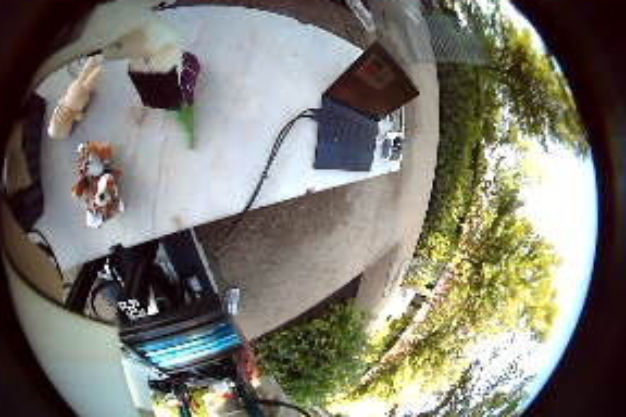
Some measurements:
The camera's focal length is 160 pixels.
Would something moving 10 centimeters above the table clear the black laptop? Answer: no
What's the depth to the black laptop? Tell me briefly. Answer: In this image, the depth of the black laptop is roughly 43.5 centimeters.
